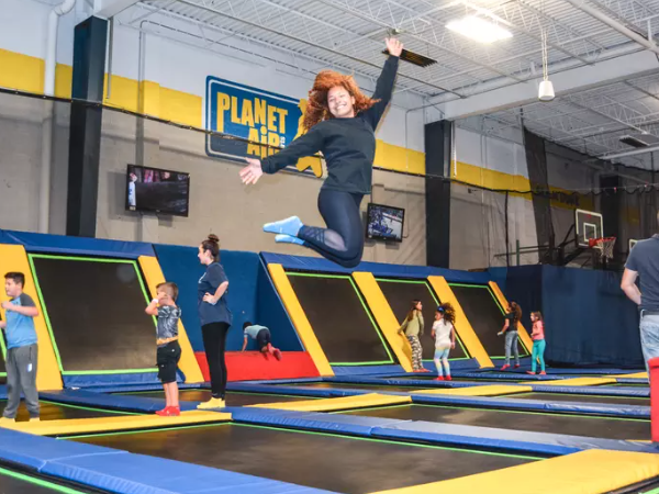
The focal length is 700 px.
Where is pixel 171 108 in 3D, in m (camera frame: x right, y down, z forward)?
(-2.26, -1.99, 9.93)

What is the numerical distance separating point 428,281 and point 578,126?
6.88 m

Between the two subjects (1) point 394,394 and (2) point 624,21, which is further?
(2) point 624,21

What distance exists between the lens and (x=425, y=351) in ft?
31.6

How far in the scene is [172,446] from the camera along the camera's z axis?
3.48m

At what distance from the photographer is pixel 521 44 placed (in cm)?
1111

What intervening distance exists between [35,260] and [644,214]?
33.7 ft

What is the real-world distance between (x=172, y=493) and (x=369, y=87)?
11.2 metres

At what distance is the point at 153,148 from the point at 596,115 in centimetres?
1003

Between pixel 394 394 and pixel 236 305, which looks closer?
pixel 394 394

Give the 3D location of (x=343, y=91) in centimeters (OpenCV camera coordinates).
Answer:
(6, -67, 303)

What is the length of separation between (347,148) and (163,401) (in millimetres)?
2832

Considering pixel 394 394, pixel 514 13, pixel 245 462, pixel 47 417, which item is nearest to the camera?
pixel 245 462

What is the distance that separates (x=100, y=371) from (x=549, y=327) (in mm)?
7001

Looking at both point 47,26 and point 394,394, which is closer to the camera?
point 394,394

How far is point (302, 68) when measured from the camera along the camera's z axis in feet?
38.4

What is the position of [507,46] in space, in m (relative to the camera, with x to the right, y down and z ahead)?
(2.82, -3.17, 11.20)

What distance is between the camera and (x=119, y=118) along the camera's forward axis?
26.5ft

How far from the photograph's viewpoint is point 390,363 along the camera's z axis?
8882 mm

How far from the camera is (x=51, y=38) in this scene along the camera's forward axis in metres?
8.75

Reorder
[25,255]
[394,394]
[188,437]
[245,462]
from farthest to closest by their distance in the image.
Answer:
[25,255], [394,394], [188,437], [245,462]

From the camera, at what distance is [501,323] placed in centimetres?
1084

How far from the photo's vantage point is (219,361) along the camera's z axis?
4832 mm
